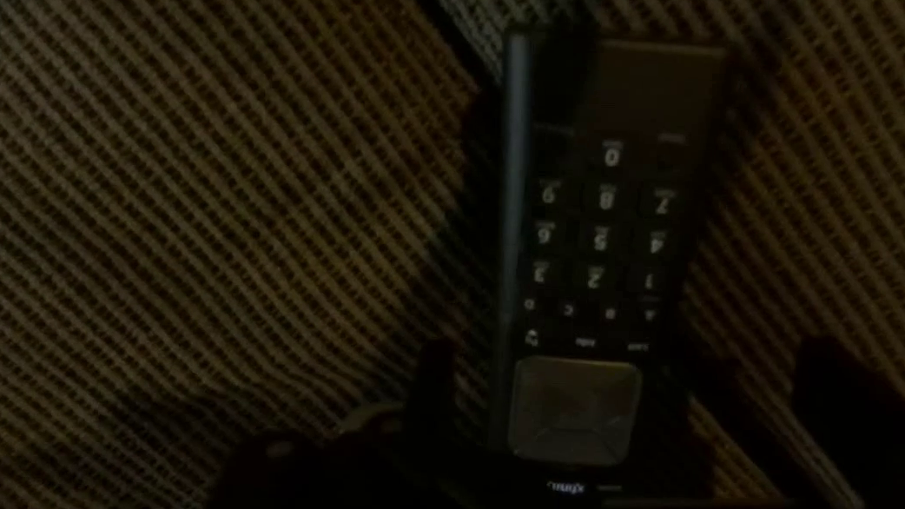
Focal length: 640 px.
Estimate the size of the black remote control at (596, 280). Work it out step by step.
Physical size ~ 10.9 cm
Edge pixels: (580, 465), (618, 40)
Apparent size = sqrt((618 - 580)**2 + (465 - 40)**2) = 427 px
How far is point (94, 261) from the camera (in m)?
0.17
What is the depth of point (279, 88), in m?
0.16
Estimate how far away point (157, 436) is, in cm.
18.8
